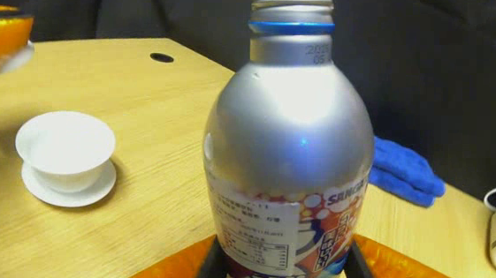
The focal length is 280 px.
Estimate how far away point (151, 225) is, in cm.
21.9
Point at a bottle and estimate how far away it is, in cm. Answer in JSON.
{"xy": [288, 138], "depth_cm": 7.4}
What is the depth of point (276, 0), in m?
0.076
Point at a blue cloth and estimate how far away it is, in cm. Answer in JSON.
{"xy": [402, 176], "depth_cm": 37.2}
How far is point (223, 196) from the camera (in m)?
0.085
